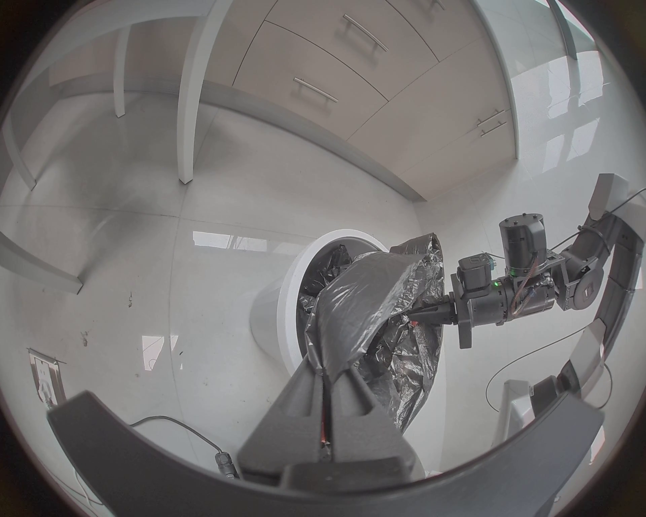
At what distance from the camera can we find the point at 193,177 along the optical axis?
337mm

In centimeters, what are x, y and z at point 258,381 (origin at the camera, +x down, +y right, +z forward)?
(26.0, -13.6, 30.8)

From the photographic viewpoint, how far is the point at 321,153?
0.664 metres

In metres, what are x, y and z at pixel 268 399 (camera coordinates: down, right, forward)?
(0.305, -0.118, 0.304)

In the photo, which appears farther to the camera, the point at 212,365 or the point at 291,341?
the point at 212,365

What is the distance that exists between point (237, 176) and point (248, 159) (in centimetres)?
7.7

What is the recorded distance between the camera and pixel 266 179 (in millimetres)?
466

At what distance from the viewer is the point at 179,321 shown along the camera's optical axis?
25.6cm

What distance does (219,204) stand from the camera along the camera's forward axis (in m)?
0.365

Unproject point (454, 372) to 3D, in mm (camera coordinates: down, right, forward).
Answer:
(714, 819, 801)

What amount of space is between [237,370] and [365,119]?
0.823 meters

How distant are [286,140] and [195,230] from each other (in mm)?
474

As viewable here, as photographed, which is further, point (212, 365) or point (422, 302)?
point (212, 365)

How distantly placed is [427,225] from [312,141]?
89.5 cm

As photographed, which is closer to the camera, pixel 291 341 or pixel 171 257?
pixel 291 341

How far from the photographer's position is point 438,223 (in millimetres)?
991

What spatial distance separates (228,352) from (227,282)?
14.5 centimetres

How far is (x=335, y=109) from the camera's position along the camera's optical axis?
47.1cm

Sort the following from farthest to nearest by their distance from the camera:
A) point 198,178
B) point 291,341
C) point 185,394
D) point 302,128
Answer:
point 302,128 > point 198,178 > point 185,394 > point 291,341

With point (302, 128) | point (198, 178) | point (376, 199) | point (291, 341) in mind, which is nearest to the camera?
point (291, 341)

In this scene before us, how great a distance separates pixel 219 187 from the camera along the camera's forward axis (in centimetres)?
37.3

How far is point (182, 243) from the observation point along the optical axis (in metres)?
0.297
